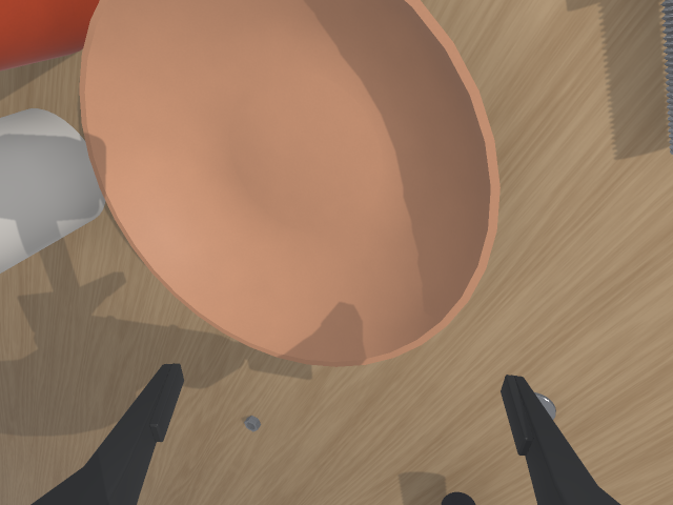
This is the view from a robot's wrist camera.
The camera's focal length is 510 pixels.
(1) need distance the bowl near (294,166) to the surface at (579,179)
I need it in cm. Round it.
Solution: around 12 cm
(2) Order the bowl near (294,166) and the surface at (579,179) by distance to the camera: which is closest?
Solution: the surface at (579,179)
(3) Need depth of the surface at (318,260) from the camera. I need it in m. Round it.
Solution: around 0.26 m
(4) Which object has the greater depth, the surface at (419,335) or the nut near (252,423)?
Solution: the nut near (252,423)
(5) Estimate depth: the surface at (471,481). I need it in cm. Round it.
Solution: around 30 cm
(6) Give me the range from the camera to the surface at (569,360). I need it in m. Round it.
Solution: around 0.23 m
